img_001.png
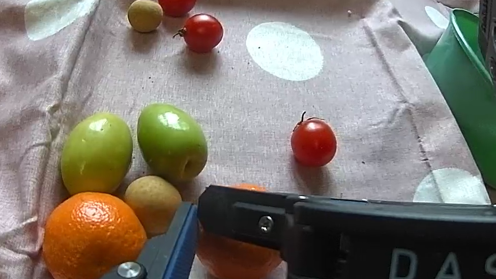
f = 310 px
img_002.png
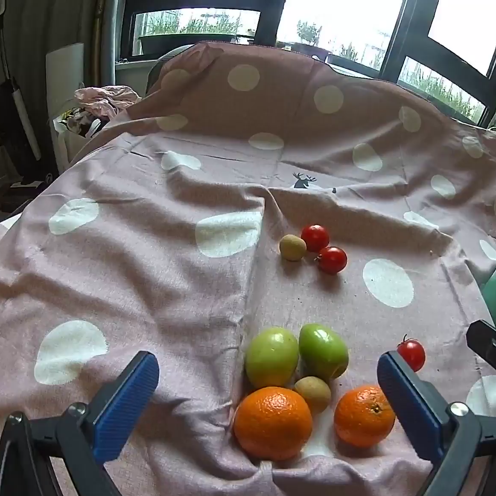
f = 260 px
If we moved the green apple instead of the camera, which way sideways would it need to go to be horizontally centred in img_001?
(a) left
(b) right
(b) right
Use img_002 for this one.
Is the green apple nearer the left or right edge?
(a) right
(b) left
(a) right
